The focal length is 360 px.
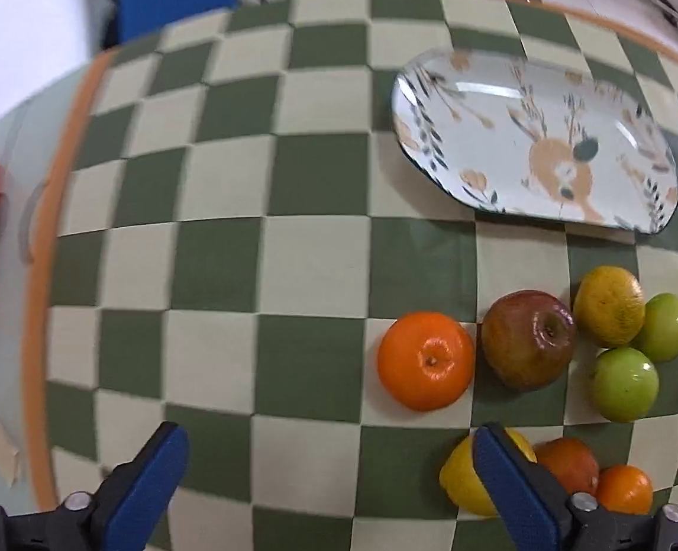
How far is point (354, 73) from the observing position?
29.2cm

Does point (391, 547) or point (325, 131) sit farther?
point (325, 131)

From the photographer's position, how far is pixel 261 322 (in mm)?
254

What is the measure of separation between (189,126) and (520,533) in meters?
0.361

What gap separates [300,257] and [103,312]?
18.4 centimetres

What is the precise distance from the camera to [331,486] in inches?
8.87

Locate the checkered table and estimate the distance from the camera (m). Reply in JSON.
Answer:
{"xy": [220, 274], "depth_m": 0.265}

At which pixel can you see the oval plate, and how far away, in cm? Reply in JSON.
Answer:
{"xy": [532, 137], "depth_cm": 25.6}

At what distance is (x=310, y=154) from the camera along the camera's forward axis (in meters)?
0.278

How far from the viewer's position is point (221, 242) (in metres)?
0.270

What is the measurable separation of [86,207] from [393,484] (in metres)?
0.372

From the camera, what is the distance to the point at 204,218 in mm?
276

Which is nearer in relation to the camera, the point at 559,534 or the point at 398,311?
the point at 559,534

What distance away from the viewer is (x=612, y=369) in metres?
0.191

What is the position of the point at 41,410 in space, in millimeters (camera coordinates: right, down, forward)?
(-305, 127, 260)

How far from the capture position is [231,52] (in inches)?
12.38

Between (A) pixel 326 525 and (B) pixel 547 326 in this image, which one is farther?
(A) pixel 326 525

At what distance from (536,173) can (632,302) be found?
0.402ft

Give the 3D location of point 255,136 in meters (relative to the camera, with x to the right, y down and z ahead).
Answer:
(-0.069, -0.119, 0.287)
